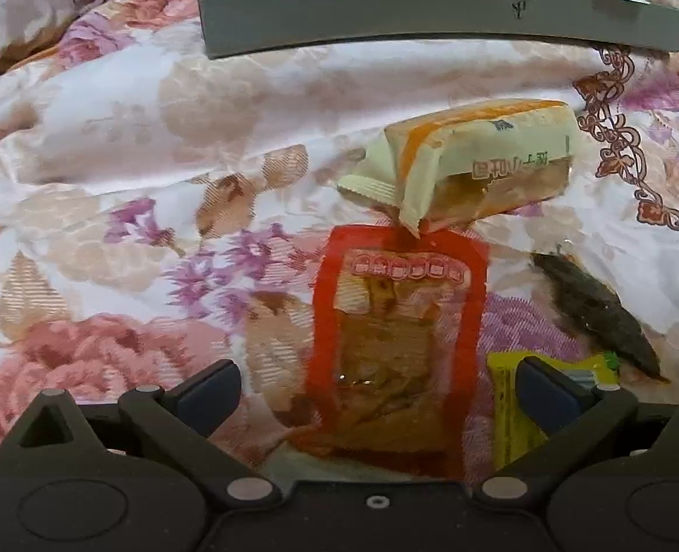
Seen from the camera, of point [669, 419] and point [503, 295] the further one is point [503, 295].
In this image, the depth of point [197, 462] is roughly 6.9 centimetres.
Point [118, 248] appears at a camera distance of 20.5 centimetres.
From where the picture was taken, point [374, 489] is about 6.2 centimetres away.
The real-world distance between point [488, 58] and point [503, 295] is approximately 14.9 centimetres.
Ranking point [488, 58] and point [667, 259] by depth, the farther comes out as point [488, 58].
